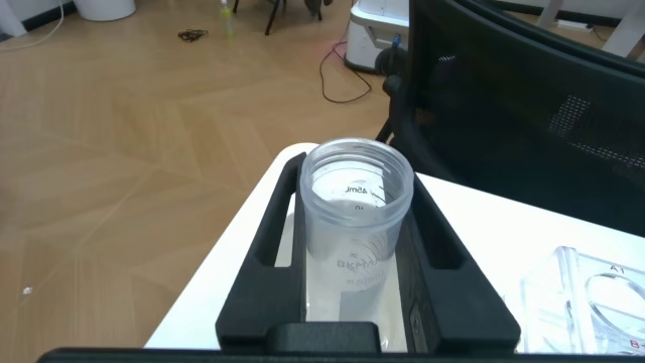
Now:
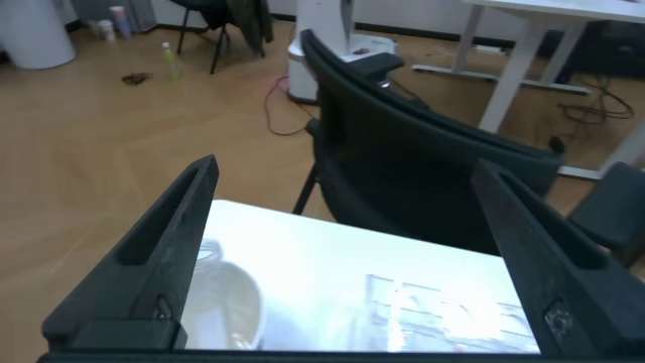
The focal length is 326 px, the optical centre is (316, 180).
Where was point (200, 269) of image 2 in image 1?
[337, 214]
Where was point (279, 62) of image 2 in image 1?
[336, 26]
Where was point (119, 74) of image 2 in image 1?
[176, 29]
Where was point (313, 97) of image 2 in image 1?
[372, 65]
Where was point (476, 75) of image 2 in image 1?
hidden
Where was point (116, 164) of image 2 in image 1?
[170, 119]
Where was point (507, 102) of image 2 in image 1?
hidden
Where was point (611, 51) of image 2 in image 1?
out of view
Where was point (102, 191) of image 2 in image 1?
[155, 143]
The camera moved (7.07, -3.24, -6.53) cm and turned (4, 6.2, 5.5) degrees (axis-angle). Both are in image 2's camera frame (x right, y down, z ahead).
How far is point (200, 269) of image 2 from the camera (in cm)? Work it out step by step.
In image 1: (337, 214)
Lens distortion: small
Without the rotation = (337, 214) rotated by (-4, -6.2, -5.5) degrees = (306, 237)
Shift in x = 306 - 200 = 106 px
Pixels from centre = 306 - 316 = -10 px
Depth = (focal length * move right - pixels from centre * move ahead) / shift = (326 * 7.07 - (-10) * (-6.53)) / 106 = (2304.82 - 65.3) / 106 = 2239.52 / 106 = 21.1 cm
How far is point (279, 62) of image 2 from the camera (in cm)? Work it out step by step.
In image 1: (336, 26)
Lens distortion: small
Without the rotation = (336, 26) rotated by (-4, -6.2, -5.5) degrees = (287, 53)
Shift in y = 53 - 62 = -9 px, too small to triangulate
Depth by eye: about 224.3 cm
